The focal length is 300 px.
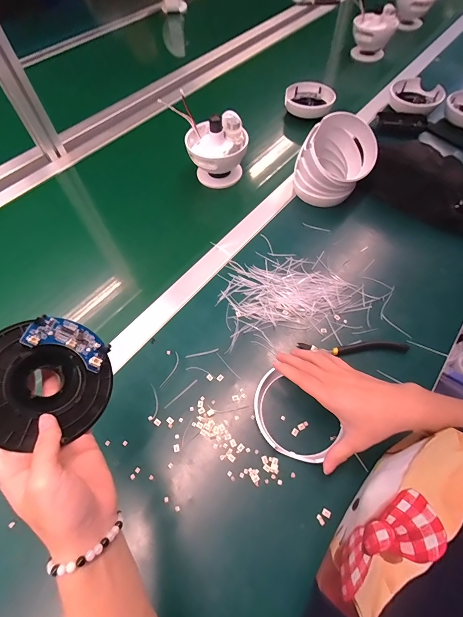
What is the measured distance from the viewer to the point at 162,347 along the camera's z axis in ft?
1.411

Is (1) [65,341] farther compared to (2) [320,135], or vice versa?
(2) [320,135]

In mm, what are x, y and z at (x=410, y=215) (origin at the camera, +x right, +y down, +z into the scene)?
(329, -171, 553)

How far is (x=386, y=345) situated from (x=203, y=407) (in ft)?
0.870

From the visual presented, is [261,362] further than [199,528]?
Yes

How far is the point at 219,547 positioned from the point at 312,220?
1.637 feet

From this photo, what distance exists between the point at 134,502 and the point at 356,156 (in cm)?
64.0

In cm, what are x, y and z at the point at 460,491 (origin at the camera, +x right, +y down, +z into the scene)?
(16.5, 13.2, 21.7)

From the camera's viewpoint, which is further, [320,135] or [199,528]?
[320,135]

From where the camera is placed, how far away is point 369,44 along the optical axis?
905mm

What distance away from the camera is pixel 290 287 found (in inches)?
18.70

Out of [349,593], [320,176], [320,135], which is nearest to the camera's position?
[349,593]

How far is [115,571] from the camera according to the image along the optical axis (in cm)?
21.5

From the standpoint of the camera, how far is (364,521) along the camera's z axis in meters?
0.255

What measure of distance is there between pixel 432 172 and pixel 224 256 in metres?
0.387

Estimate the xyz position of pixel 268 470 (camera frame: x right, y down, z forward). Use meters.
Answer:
(0.043, 0.188, 0.349)

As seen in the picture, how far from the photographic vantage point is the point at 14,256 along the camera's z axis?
93.2cm

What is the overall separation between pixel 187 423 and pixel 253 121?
1.263 metres

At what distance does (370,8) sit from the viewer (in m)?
0.885

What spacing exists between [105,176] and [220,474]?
0.838 m

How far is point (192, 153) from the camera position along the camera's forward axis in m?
0.553

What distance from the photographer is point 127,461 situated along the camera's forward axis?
35.6 cm

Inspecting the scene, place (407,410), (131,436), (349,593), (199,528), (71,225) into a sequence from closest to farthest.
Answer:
(349,593), (407,410), (199,528), (131,436), (71,225)
